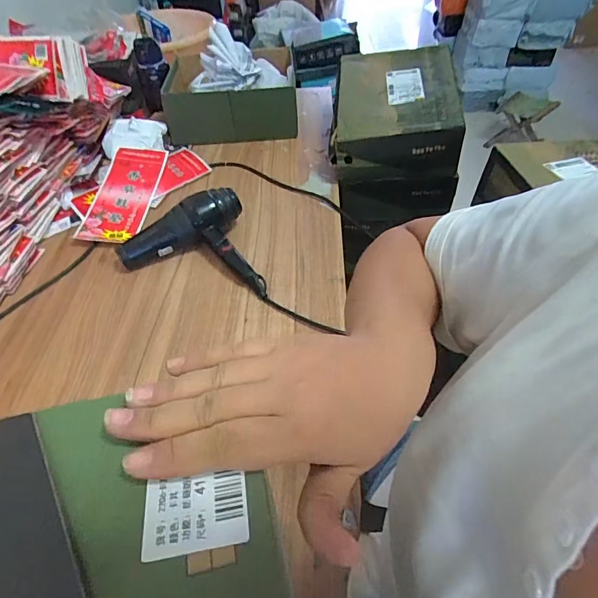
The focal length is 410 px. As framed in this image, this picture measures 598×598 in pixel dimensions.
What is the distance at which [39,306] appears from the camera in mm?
700

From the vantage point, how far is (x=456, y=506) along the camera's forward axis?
233mm

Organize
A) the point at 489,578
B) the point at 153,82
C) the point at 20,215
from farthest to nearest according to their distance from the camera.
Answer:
the point at 153,82
the point at 20,215
the point at 489,578

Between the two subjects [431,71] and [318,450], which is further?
[431,71]

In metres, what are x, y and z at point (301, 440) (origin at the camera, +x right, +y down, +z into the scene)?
(0.001, 0.065, 0.186)

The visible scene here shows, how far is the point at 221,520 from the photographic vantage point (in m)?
0.177

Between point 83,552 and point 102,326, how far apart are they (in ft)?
1.824

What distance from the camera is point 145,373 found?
2.017 feet

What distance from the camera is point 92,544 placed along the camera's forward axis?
0.169 m

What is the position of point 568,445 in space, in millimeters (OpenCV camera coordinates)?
(129, 70, 194)

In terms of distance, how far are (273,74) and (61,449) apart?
97.9 centimetres

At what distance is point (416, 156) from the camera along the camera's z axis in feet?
2.758

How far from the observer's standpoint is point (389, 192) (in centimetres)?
93.3

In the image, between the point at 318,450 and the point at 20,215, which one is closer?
the point at 318,450

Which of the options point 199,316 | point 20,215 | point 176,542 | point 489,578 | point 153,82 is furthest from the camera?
point 153,82

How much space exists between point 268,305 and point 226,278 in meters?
0.105

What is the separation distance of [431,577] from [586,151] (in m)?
0.720

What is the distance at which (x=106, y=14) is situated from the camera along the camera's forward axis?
1196 millimetres

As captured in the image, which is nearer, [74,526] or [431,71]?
[74,526]

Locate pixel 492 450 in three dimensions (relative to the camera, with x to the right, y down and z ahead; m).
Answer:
(0.108, 0.084, 0.226)

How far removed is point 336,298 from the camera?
2.270 feet

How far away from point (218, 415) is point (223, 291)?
54.3 cm

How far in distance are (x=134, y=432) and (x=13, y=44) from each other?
3.344 ft
